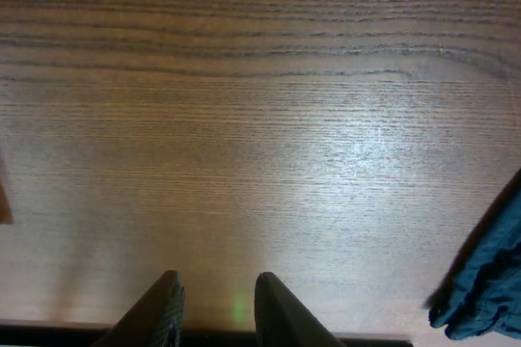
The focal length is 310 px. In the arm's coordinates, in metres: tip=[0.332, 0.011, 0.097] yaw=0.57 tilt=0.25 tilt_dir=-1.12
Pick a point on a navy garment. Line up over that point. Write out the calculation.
Navy garment: at (482, 307)
Spot straight below the gripper: (224, 116)
Error right in the image ~ 0.216 m
Error up in the image ~ -0.158 m
Image right, in the arm's axes = (cos(yaw), sin(yaw)) = (cos(0.57), sin(0.57)) = (0.842, 0.540)
Image up, in the arm's axes = (-sin(yaw), cos(yaw)) = (-0.540, 0.842)
Move = error right * image right + error up * image up = 0.216 * (0.842, 0.540) + (-0.158) * (-0.540, 0.842) = (0.267, -0.016) m
New position = tip + move = (0.332, 0.011) + (0.267, -0.016) = (0.599, -0.005) m
Length of the move = sqrt(0.267**2 + (-0.016)**2) = 0.267 m
Lined up already (within 0.02 m)? 0.267 >= 0.02, so no
